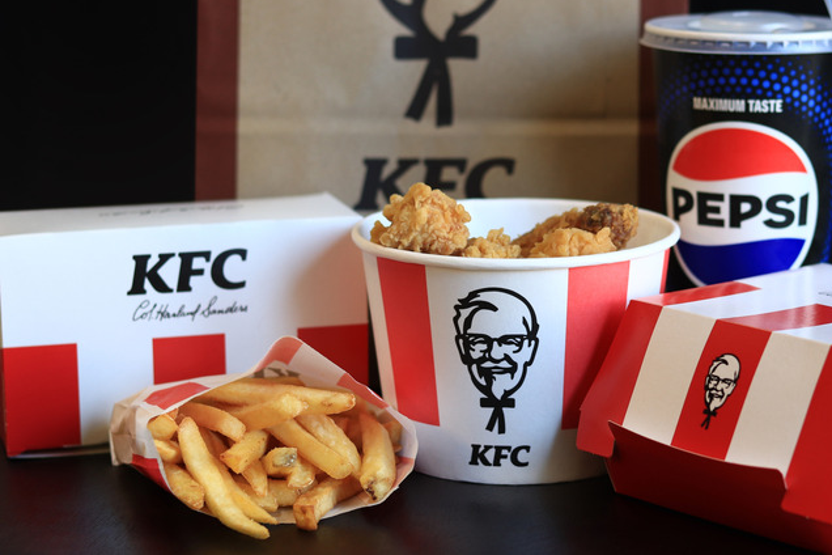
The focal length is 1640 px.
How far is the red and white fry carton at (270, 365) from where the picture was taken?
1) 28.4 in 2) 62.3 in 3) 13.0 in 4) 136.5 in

1

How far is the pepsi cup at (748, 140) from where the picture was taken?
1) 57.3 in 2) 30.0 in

2

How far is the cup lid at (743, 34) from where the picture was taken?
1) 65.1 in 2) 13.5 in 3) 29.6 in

3

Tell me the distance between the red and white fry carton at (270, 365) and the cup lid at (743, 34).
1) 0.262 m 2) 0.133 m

1

